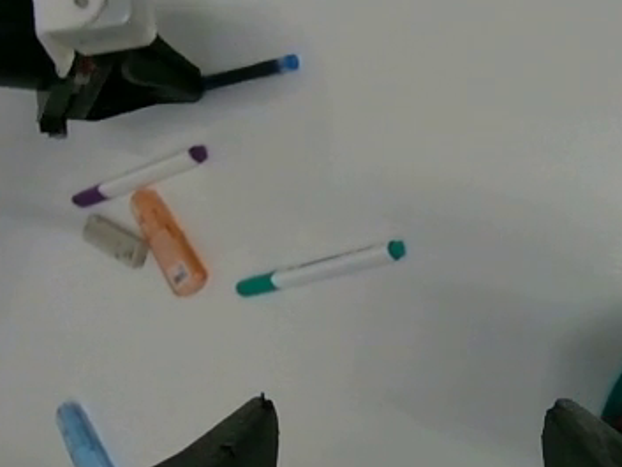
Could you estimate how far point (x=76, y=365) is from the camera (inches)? 22.1 inches
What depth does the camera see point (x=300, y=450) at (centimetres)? 45.6 centimetres
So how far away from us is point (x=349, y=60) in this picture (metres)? 0.451 metres
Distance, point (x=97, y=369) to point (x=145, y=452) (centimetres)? 7.4 centimetres
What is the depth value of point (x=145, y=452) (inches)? 20.6 inches
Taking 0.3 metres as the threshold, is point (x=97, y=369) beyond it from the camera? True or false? True
